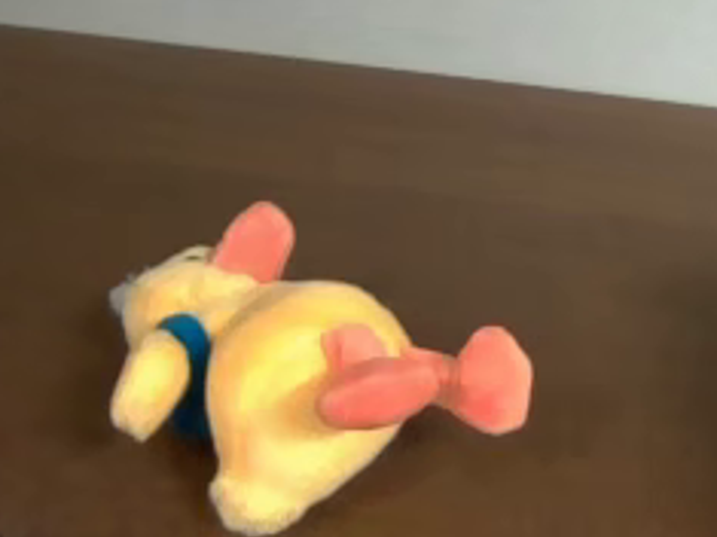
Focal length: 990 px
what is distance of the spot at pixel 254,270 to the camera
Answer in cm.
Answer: 35.6 cm.
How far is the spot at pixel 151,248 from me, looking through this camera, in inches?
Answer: 17.6 in.
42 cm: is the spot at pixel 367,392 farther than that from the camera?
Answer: No.
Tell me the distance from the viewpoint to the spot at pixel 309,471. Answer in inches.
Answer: 12.0 in.
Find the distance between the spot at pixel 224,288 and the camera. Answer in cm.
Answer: 33.9 cm.
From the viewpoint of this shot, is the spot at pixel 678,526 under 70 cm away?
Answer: Yes.
